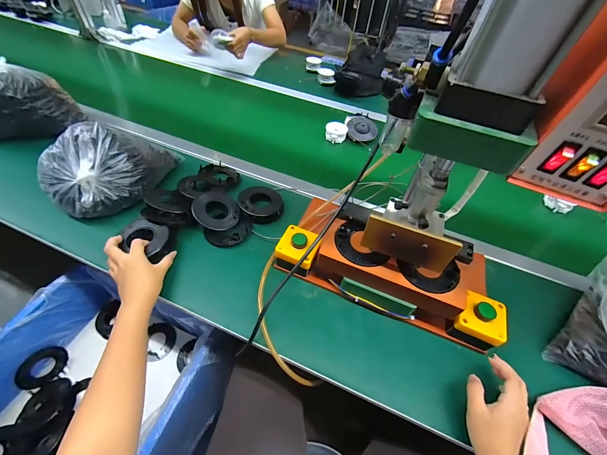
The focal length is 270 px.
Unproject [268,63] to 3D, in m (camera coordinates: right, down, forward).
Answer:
(-0.146, -0.677, 1.111)

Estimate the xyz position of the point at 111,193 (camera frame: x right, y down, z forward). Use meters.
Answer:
(-0.379, -0.066, 0.533)

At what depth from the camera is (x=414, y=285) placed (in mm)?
410

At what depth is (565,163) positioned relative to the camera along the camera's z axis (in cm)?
22.9

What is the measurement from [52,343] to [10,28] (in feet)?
5.160

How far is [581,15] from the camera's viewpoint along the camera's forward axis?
0.176 metres

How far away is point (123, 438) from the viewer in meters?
0.303

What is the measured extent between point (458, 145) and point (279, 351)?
0.386m

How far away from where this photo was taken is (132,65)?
1.283m

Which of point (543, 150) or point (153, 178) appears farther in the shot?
point (153, 178)

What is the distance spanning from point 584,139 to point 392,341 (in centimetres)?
34.9

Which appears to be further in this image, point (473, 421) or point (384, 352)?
point (384, 352)

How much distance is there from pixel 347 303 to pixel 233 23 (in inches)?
52.92

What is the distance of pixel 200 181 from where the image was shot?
0.631 metres

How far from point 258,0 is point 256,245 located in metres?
1.155

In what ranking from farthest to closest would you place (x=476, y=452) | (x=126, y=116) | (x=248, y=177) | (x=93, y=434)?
(x=126, y=116) → (x=248, y=177) → (x=476, y=452) → (x=93, y=434)

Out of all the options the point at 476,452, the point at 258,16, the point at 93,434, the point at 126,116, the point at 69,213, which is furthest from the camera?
the point at 126,116

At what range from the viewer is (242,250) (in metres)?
0.561

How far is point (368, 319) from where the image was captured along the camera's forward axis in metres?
0.458

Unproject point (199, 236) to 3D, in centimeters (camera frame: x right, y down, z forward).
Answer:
(-21.5, 1.8, 55.6)

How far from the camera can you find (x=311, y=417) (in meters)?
0.938

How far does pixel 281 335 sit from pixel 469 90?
41.4cm

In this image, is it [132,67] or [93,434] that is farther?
[132,67]
